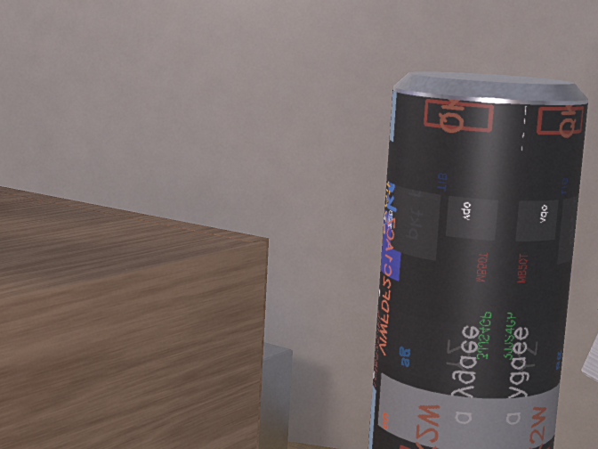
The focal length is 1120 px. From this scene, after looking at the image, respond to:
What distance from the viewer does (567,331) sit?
8.873ft

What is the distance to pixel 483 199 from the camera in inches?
11.33

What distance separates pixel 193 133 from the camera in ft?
9.396

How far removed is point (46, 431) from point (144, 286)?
2.95 inches

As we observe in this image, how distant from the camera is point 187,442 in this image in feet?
1.731

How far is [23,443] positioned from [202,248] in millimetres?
133

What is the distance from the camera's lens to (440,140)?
0.290 metres

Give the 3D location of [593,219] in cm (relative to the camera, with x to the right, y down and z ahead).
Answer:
(69.3, -1.2, 264.6)

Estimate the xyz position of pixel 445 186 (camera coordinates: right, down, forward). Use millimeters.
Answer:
(38, -10, 291)

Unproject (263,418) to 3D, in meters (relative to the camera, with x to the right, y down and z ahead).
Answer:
(-0.084, 0.460, 2.668)

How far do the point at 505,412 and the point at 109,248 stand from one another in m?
0.268

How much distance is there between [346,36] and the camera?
107.23 inches

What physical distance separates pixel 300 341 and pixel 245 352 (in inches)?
92.13

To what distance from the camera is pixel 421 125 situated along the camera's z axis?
0.962ft

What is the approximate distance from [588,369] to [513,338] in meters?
0.368

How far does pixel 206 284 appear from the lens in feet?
1.713

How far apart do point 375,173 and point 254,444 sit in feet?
7.250

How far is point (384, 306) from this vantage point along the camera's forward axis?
0.312 m
